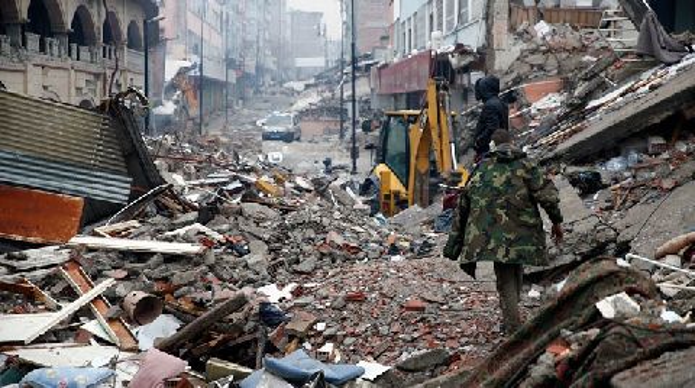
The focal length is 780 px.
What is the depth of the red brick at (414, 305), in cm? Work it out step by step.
Endpoints: (403, 304), (426, 305)
True size: about 21.4 cm
Size in pixels = sqrt((426 - 403)^2 + (305 - 304)^2) = 23 px
Distance from the camera = focal length * true size / size in pixels = 780 * 21.4 / 23 = 725.7 cm
